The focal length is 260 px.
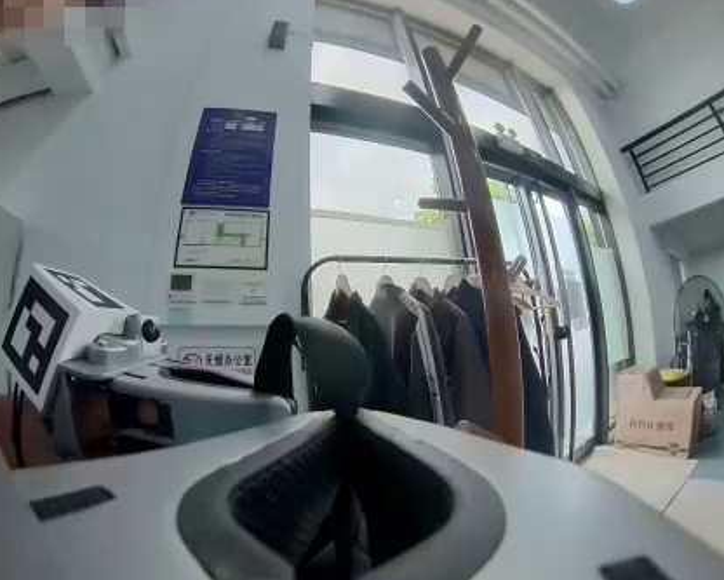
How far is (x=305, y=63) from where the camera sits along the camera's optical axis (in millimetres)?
1017

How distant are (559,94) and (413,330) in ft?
14.888

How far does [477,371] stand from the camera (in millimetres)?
693

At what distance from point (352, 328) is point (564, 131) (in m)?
4.179

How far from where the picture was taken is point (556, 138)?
8.442 ft

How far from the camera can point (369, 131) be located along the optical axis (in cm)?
143.9

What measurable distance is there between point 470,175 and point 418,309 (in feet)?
1.467

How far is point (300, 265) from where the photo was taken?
2.735 ft

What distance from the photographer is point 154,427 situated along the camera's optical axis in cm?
10.9

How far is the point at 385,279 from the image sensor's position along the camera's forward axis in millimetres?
871

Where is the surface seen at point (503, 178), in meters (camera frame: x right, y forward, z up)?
(1.125, 1.853, 0.873)

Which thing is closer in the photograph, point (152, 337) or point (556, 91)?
point (152, 337)

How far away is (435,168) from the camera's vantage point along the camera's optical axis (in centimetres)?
162.2

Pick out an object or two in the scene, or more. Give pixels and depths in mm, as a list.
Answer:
- coat rack (489, 246): 280 mm
- strap (310, 361): 106 mm

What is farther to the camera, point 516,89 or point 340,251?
point 516,89

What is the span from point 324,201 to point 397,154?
0.640 metres

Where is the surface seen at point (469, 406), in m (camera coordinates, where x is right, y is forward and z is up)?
(0.290, 0.652, -0.314)

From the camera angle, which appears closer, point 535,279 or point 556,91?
point 535,279
